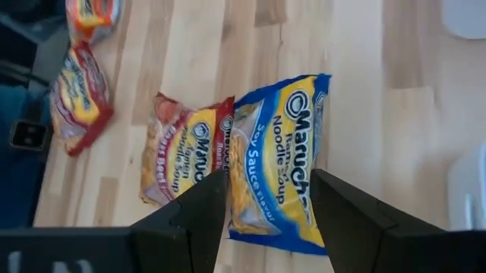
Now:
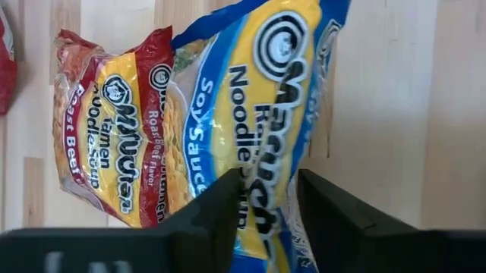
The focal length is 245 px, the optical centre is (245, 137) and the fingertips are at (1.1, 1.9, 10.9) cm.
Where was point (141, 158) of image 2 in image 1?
[208, 173]
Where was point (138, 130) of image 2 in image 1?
[208, 155]
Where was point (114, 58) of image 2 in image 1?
[198, 111]
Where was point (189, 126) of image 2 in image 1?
[249, 149]
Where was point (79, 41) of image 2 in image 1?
[168, 99]
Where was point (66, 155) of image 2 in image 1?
[155, 171]
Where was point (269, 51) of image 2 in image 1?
[292, 107]
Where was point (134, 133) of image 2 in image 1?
[204, 157]
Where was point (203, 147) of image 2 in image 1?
[258, 160]
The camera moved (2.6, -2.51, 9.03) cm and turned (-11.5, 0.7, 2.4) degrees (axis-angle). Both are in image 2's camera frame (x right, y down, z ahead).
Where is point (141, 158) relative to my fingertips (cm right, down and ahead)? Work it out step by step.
In image 1: (208, 173)
Lens distortion: small
Corrected for the turn = (208, 173) rotated by (11.5, -0.7, -2.4) degrees = (206, 125)
Shift in x = 206 − 141 = 65 px
Pixels from centre = 206 − 245 = -39 px
Depth = (focal length × move right − pixels from centre × move ahead) ÷ shift = (245 × 2.6 − (-39) × 9.03) ÷ 65 = (637 − (-352.17)) ÷ 65 = 989.17 ÷ 65 = 15.2 cm
Right of the camera = (x − centre x) × depth ÷ focal length = (141 − 245) × 15.2 ÷ 245 = -6.5 cm
Down from the camera = (y − centre y) × depth ÷ focal length = (158 − 137) × 15.2 ÷ 245 = 1.3 cm
Offset = (right, down, depth) − fingertips = (-6.5, 1.3, 15.2) − (1.1, 1.9, 10.9) = (-7.6, -0.6, 4.3) cm
Between the fingers? no
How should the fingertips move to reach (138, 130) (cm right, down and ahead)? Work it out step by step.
In image 1: (208, 155)
Lens distortion: small
Corrected for the turn = (208, 155) rotated by (11.5, -0.7, -2.4) degrees = (204, 107)
Shift in x = 204 − 138 = 66 px
Pixels from centre = 204 − 245 = -41 px
Depth = (focal length × move right − pixels from centre × move ahead) ÷ shift = (245 × 2.6 − (-41) × 9.03) ÷ 66 = (637 − (-370.23)) ÷ 66 = 1007.23 ÷ 66 = 15.3 cm
Right of the camera = (x − centre x) × depth ÷ focal length = (138 − 245) × 15.3 ÷ 245 = -6.7 cm
Down from the camera = (y − centre y) × depth ÷ focal length = (130 − 137) × 15.3 ÷ 245 = -0.4 cm
Offset = (right, down, depth) − fingertips = (-6.7, -0.4, 15.3) − (1.1, 1.9, 10.9) = (-7.8, -2.3, 4.4) cm
Between the fingers? no
